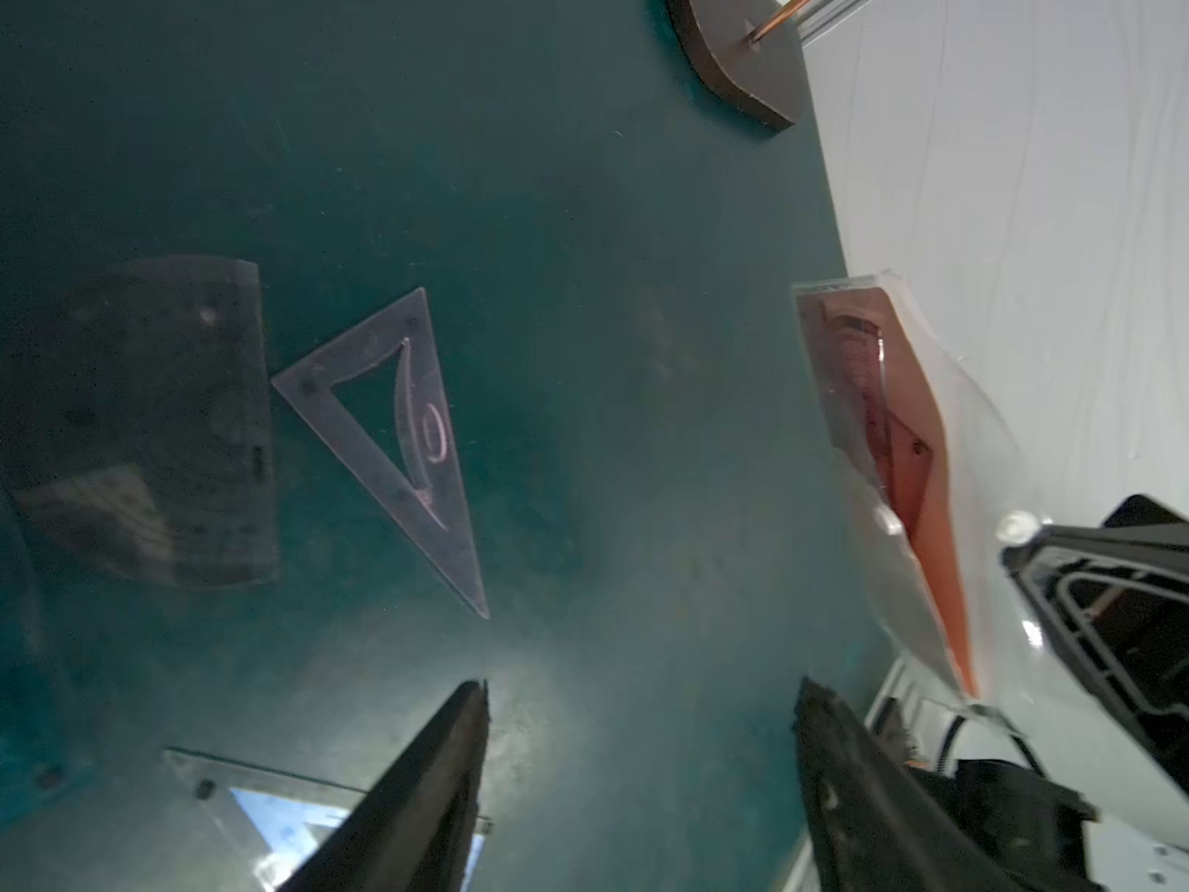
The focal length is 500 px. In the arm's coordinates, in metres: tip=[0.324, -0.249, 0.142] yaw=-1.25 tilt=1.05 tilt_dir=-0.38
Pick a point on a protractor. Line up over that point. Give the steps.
Protractor: at (154, 417)
Where the gripper would land: (381, 652)
Gap right in the image ~ -0.071 m
Gap up in the image ~ 0.066 m
Image right, in the arm's axes = (cos(yaw), sin(yaw)) = (cos(-1.25), sin(-1.25)) = (0.315, -0.949)
Image up, in the arm's axes = (-sin(yaw), cos(yaw)) = (0.949, 0.315)
Move = gap right * image right + gap up * image up = -0.071 * (0.315, -0.949) + 0.066 * (0.949, 0.315) = (0.040, 0.088) m
Goal = tip + move = (0.324, -0.249) + (0.040, 0.088) = (0.364, -0.161) m
Distance to move = sqrt(0.040**2 + 0.088**2) = 0.097 m
Already lined up (within 0.02 m)? 0.097 >= 0.02, so no
